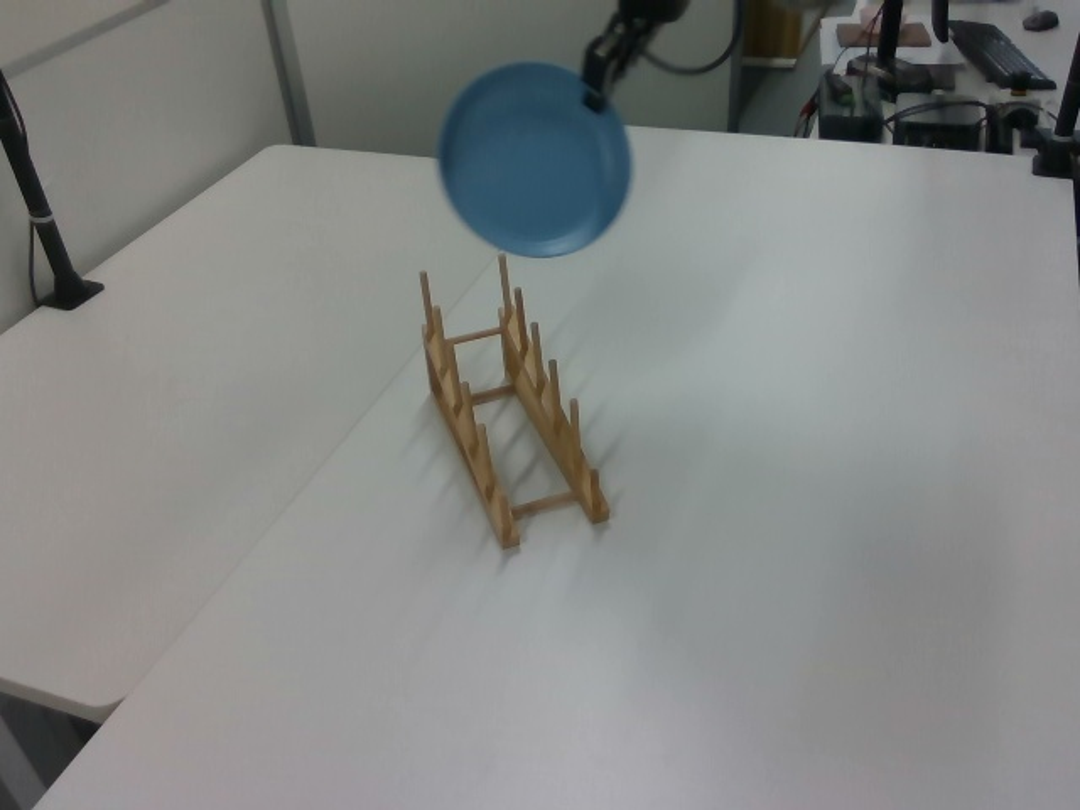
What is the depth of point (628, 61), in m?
0.99
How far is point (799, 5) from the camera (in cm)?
81.1
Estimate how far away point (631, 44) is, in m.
0.97
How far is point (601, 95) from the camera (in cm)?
103.4
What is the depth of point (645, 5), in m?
0.93
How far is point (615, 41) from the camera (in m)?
0.95
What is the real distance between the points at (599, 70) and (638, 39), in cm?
4.6
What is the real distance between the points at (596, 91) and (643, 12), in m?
0.11
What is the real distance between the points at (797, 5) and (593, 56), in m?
0.21
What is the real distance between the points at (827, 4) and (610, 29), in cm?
21.9
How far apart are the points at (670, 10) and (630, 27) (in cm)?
3.9
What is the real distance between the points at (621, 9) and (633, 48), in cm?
4.6
